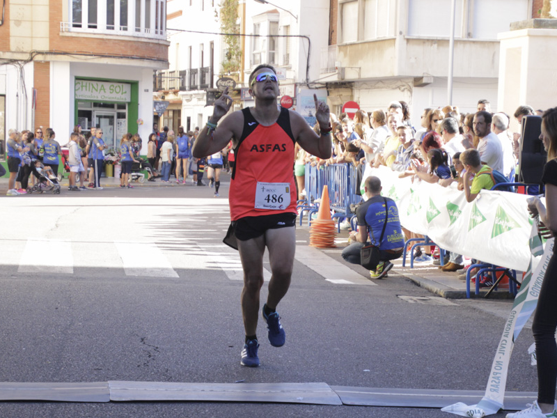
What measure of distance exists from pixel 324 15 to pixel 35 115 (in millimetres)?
14041

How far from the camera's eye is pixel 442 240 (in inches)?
430

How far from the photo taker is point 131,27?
35210mm

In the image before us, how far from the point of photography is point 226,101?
19.4 ft

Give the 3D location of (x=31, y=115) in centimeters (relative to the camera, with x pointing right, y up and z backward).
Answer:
(-931, 353, -3370)

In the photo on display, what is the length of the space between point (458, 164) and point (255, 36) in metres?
36.6

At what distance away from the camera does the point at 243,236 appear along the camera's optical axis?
6.00 m

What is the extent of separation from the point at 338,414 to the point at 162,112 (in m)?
45.3

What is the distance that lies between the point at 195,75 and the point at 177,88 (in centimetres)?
380

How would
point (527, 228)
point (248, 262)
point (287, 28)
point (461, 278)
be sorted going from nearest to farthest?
point (248, 262) < point (527, 228) < point (461, 278) < point (287, 28)

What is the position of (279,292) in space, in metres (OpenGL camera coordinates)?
(0.01, -0.58, -6.15)

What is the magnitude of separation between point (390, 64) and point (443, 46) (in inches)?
85.8

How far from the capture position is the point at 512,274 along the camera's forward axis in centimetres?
965

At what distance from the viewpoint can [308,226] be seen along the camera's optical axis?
17897mm

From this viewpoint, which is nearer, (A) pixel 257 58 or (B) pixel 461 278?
(B) pixel 461 278

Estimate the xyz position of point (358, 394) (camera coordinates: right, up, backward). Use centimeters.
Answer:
(48, -113, -537)

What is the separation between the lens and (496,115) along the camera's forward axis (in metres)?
11.6

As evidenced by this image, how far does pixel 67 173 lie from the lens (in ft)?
107

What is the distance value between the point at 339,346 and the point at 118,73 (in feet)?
102

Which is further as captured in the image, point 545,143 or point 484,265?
point 484,265

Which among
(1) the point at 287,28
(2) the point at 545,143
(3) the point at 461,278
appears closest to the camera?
(2) the point at 545,143

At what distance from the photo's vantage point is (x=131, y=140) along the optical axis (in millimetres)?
35021

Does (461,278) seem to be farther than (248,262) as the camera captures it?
Yes
